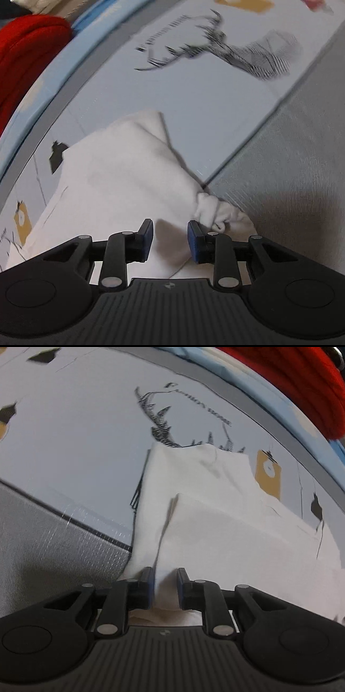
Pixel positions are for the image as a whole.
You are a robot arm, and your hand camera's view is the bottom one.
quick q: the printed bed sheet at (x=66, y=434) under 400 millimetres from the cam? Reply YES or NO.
YES
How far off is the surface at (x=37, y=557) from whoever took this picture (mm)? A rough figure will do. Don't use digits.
One hundred thirty-nine millimetres
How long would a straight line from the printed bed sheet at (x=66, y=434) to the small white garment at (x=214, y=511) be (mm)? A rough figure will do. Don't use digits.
One hundred eighty-six millimetres
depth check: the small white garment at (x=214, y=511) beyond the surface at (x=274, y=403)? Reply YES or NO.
NO
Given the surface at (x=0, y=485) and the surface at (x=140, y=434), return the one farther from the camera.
The surface at (x=140, y=434)
